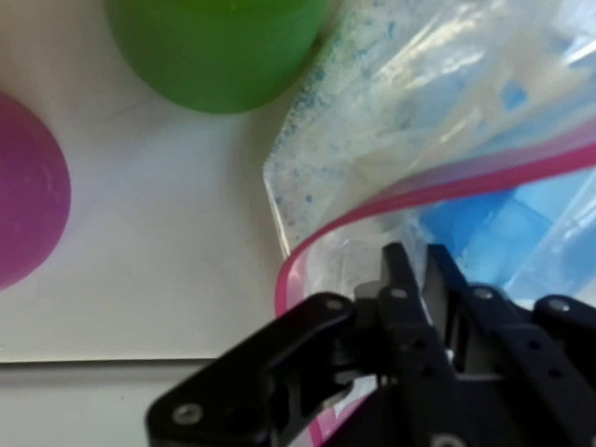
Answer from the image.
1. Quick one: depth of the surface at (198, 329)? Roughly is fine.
It's 19 cm away.
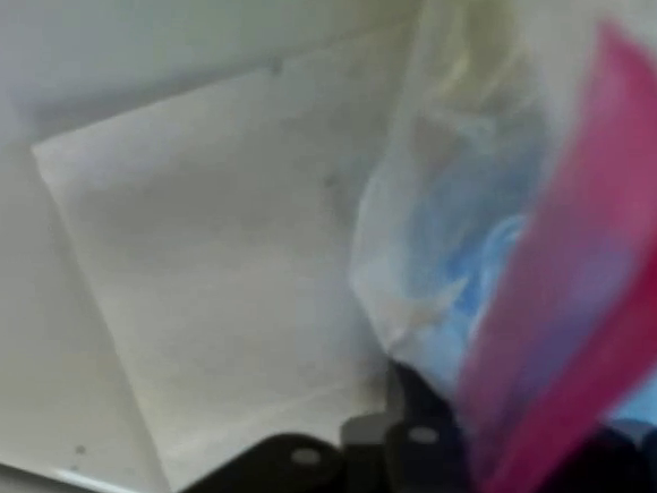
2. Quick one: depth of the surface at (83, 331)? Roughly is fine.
It's 15 cm away.
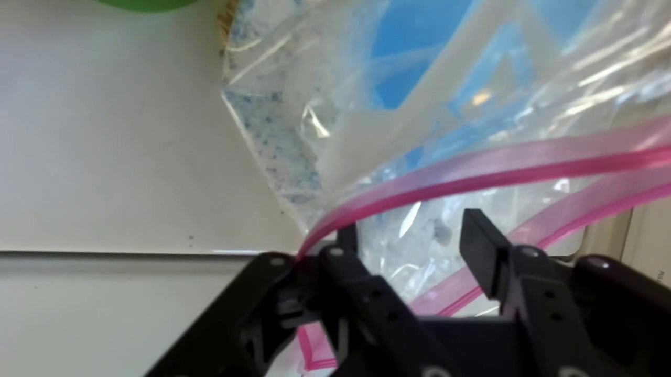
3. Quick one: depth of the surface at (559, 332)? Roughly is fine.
It's 8 cm away.
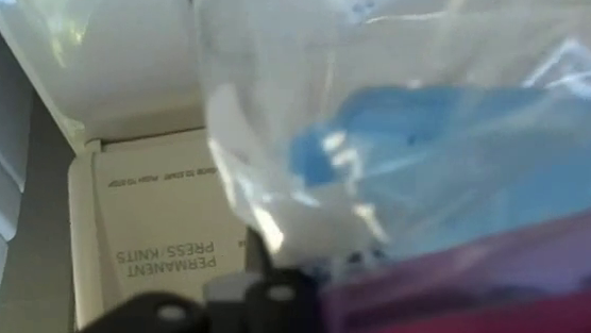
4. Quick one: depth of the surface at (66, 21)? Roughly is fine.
It's 33 cm away.
